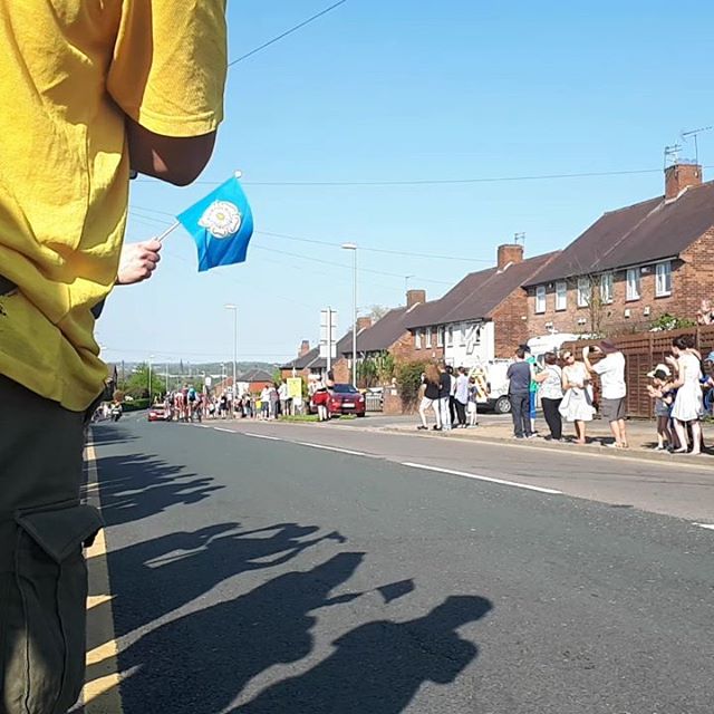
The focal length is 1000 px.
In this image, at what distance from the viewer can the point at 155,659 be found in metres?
4.51

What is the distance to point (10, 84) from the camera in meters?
1.57

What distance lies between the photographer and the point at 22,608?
154 cm

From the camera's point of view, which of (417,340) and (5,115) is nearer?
(5,115)

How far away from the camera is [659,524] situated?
8.10m

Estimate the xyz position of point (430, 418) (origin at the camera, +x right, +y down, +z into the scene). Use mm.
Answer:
(2455, 2080, 33625)

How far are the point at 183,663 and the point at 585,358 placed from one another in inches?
569

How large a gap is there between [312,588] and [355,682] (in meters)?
1.77

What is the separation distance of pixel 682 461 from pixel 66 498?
14.1 m

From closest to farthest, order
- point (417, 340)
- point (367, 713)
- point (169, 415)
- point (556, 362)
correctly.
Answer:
point (367, 713)
point (556, 362)
point (169, 415)
point (417, 340)

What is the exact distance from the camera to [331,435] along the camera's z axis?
985 inches

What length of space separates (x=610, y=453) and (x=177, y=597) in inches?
477

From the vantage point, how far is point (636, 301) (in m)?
40.3

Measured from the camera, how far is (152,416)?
5662cm

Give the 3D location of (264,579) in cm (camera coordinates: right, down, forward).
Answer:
(-57, 137, 615)

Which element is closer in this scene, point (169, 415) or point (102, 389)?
point (102, 389)

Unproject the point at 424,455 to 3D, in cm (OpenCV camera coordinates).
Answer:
(112, 164, 1667)

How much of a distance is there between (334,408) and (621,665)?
125ft

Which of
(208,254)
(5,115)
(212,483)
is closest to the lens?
(5,115)

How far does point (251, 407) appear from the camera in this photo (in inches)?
2384

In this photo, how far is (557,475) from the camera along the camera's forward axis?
41.5ft

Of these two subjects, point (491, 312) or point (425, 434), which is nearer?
point (425, 434)

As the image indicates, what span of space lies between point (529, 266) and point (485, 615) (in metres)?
55.8
